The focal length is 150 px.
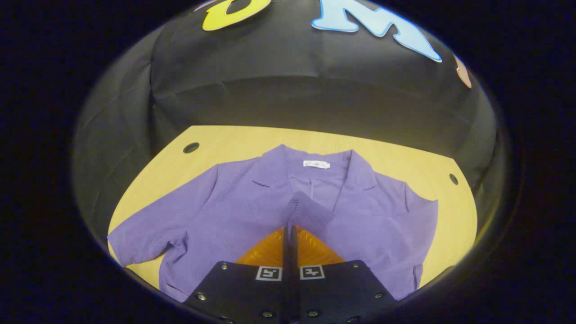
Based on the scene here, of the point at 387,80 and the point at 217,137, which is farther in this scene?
the point at 217,137

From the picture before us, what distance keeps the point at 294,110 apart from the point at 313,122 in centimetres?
6.2

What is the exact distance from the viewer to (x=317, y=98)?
0.312m

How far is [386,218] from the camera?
6.77 inches

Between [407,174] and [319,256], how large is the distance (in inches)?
11.75

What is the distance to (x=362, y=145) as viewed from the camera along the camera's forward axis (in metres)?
0.328

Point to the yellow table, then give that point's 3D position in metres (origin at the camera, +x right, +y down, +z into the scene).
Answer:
(225, 139), at (-0.172, -0.080, 0.358)

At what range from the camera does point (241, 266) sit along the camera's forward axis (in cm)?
6.4

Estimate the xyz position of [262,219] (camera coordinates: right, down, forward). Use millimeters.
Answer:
(-36, 85, 185)

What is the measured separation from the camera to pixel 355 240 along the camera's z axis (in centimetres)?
15.3

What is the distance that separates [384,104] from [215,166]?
1.395ft

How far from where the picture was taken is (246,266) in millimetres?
64

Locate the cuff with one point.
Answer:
[308, 211]

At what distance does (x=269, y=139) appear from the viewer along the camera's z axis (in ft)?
1.162

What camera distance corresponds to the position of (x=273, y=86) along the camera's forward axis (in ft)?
1.014

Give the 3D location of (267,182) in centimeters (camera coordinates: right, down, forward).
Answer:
(-3.4, 3.2, 23.4)

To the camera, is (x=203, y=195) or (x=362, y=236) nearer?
(x=362, y=236)

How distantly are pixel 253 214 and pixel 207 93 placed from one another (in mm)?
421
